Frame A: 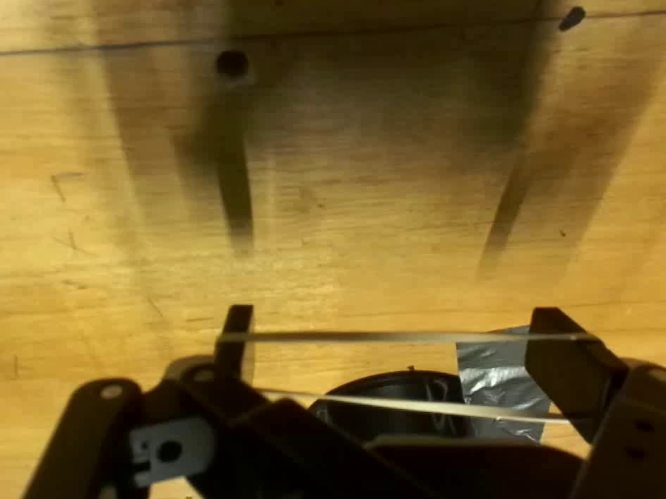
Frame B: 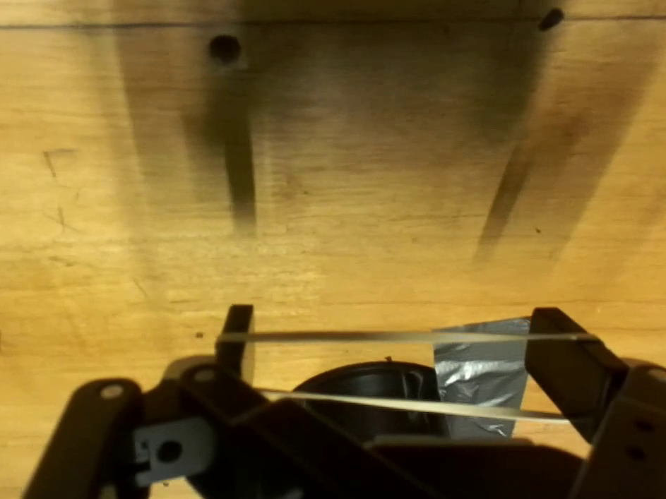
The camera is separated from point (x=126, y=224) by 19.1 centimeters.
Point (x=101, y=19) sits 13.8 centimeters from the camera.
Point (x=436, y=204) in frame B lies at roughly 19.7 centimeters from the camera.
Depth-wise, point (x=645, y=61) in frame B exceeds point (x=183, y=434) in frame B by 5.5 centimeters.
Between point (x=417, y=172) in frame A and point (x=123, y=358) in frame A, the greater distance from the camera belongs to point (x=123, y=358) in frame A.
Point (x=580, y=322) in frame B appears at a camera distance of 25.6 centimeters.
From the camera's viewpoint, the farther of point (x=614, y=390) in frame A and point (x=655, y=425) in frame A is point (x=614, y=390) in frame A.
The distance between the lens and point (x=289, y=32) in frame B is 14.6 centimeters.
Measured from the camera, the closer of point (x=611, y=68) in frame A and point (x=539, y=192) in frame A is point (x=611, y=68) in frame A.
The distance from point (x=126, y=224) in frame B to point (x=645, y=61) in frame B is 18.1 centimeters.
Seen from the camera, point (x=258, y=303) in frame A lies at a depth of 21.6 centimeters.
